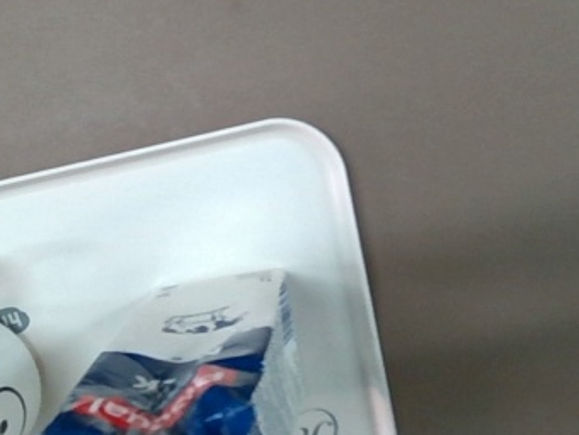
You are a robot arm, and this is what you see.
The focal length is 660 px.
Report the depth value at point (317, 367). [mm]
359 millimeters.
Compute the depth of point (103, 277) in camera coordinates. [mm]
358 millimeters.
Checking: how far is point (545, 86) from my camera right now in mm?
348 millimeters.
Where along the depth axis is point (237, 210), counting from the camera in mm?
350 millimeters.
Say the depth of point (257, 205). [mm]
349 millimeters.
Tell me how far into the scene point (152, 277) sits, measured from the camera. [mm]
357 millimeters.
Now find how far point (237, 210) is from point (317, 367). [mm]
95 millimeters.
